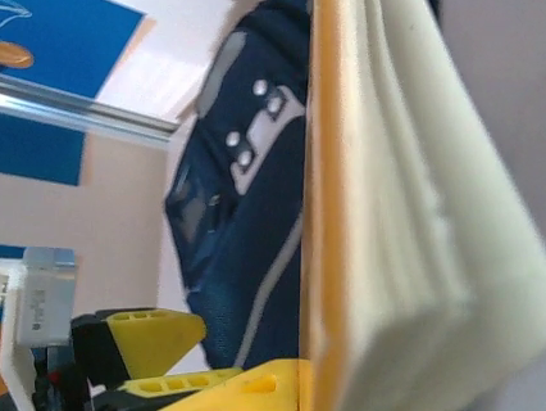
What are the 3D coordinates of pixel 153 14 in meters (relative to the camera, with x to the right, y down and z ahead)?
(-0.152, -0.242, 0.645)

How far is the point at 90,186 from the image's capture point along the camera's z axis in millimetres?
838

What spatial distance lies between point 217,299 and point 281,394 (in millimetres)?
399

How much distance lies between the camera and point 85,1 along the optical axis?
0.63 metres

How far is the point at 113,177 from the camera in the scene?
0.86 m

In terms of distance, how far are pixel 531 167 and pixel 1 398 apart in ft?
1.04

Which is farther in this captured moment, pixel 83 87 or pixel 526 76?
pixel 83 87

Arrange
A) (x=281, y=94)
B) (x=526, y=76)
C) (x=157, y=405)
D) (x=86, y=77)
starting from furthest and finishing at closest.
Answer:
(x=86, y=77)
(x=281, y=94)
(x=526, y=76)
(x=157, y=405)

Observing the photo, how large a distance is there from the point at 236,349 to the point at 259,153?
6.84 inches

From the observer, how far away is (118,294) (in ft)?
2.66

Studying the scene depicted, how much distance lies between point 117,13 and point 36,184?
12.17 inches

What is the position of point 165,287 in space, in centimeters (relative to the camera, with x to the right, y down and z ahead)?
(-16.4, 12.6, 78.7)

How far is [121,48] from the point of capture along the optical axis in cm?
71.0

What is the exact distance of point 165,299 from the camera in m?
0.78

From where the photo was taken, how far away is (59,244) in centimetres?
78.7

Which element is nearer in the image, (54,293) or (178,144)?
(54,293)

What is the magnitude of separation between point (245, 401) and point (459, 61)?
1.108 ft

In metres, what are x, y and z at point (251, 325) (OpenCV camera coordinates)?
(-0.017, 0.096, 0.406)

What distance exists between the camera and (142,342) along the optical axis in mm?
324

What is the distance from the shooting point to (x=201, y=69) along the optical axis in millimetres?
752

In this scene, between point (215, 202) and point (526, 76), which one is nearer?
point (526, 76)

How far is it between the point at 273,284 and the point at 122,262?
507mm

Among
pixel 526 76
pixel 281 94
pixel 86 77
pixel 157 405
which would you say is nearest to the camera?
pixel 157 405
